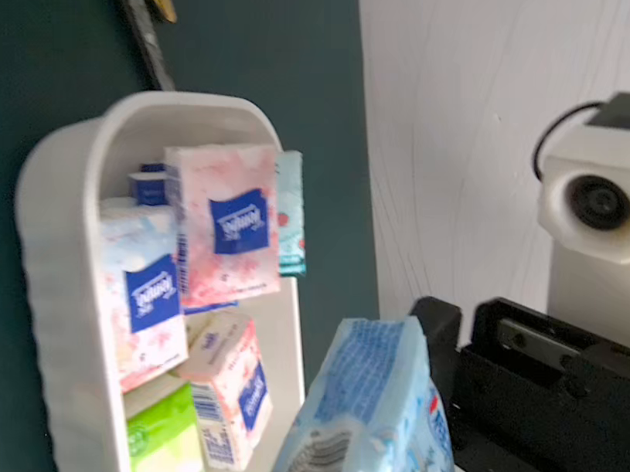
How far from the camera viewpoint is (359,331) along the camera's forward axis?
13.6 cm

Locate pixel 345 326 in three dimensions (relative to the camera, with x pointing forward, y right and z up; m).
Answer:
(0.140, 0.008, -0.023)

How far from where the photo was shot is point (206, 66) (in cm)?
36.6

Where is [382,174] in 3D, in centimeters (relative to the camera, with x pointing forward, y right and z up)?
(68.3, 8.8, 7.4)

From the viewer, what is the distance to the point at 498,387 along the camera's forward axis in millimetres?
201

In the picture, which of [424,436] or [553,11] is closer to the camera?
[424,436]

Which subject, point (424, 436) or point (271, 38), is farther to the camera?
point (271, 38)

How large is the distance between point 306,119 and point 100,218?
0.310 metres

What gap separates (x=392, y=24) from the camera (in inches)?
25.21

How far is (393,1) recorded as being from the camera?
63.4 cm

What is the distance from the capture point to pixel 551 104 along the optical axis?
1.974 feet

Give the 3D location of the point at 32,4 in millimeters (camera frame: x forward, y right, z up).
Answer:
(250, -133, 102)

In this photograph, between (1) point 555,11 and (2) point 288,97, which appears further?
(1) point 555,11

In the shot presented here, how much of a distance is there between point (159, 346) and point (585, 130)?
0.630 ft

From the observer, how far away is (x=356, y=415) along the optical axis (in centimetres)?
10.5

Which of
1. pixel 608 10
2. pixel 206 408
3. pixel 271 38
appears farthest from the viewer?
pixel 608 10

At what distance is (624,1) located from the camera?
557mm

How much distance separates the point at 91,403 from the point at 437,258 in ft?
1.744

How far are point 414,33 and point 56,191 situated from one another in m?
0.518

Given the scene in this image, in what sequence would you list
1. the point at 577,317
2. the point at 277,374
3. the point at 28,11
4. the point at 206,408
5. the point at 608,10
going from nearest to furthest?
the point at 577,317, the point at 28,11, the point at 206,408, the point at 277,374, the point at 608,10

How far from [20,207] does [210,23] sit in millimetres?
195

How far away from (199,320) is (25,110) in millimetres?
136

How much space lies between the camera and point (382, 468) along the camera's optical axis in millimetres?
95
